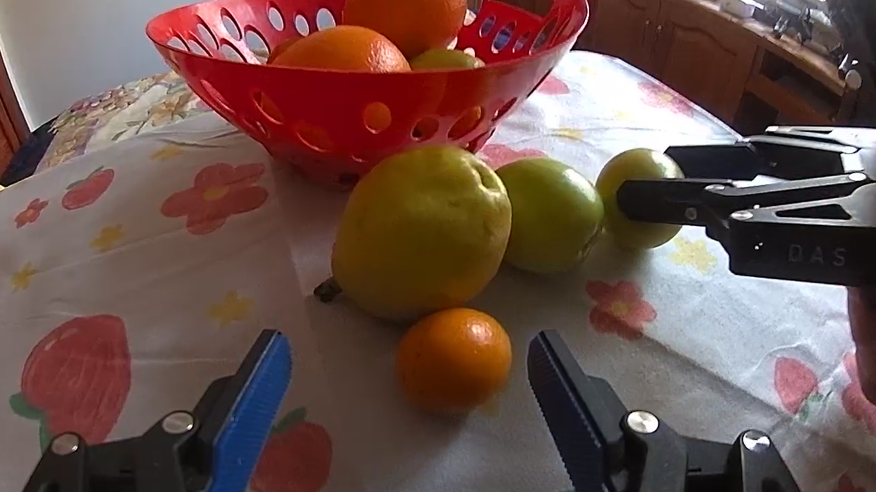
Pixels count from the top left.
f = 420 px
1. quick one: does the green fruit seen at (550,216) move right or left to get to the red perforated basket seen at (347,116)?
left
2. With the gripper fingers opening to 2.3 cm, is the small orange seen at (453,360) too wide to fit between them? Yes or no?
yes
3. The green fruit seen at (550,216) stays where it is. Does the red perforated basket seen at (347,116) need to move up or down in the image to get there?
down
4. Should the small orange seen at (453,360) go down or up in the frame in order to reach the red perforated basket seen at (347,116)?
up
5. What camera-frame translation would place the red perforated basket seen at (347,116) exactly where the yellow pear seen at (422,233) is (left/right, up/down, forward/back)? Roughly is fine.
3 cm to the right, then 4 cm down, then 2 cm back
